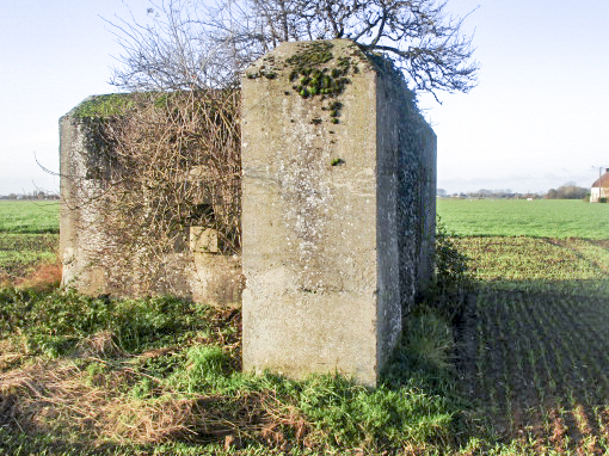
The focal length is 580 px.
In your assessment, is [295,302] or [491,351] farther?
[491,351]

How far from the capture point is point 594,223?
34.1m

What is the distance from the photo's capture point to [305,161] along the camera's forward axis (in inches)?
197

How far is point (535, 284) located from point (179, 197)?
25.4 feet

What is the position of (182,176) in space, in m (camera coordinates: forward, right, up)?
(6.68, -1.43, 0.61)

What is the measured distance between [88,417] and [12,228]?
72.3ft

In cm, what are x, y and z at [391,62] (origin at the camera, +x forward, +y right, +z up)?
(682, 102, 196)

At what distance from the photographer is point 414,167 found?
26.8 feet

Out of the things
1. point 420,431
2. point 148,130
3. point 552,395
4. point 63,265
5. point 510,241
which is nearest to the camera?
point 420,431

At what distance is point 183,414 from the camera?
455 centimetres

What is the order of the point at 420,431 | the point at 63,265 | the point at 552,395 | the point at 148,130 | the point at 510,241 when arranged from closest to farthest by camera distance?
the point at 420,431 → the point at 552,395 → the point at 148,130 → the point at 63,265 → the point at 510,241

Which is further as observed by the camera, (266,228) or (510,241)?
(510,241)

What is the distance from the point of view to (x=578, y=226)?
105 feet

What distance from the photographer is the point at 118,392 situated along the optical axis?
5171mm

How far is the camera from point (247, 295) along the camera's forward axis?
5.21 m

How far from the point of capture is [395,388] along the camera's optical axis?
498 cm

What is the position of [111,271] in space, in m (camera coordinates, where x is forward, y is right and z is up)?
(7.75, -2.62, -0.59)

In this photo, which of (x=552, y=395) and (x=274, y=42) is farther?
(x=274, y=42)

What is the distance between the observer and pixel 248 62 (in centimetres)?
758

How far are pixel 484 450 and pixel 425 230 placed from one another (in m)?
5.19

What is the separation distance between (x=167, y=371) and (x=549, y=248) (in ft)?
52.9

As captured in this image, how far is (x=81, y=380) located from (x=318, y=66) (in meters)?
3.63

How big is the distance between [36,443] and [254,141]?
9.77ft
